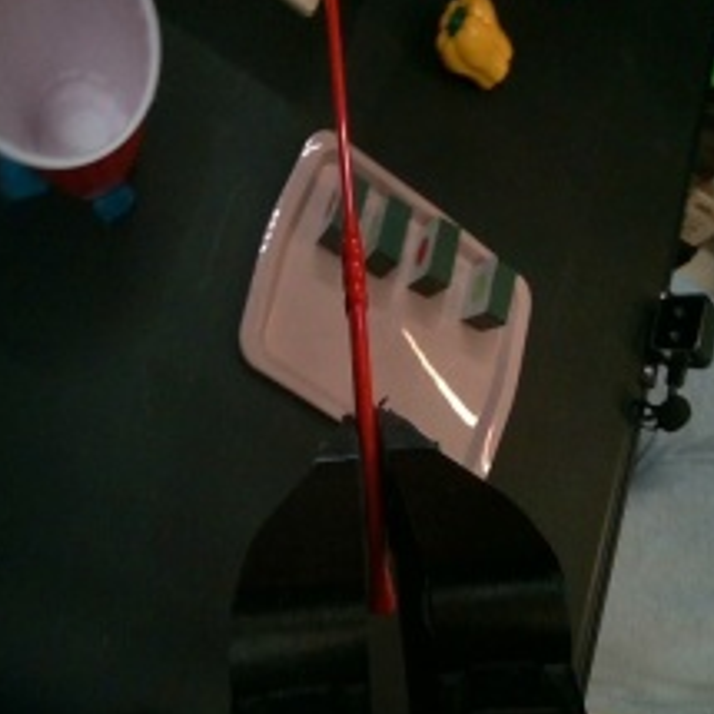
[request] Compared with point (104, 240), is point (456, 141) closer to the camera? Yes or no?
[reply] No
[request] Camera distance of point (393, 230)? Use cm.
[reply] Approx. 37 cm
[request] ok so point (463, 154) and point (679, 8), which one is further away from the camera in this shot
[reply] Point (679, 8)
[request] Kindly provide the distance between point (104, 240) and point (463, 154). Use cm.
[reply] Approx. 28 cm
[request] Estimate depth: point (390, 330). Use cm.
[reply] Approx. 40 cm
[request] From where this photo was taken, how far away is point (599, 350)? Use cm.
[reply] Approx. 46 cm
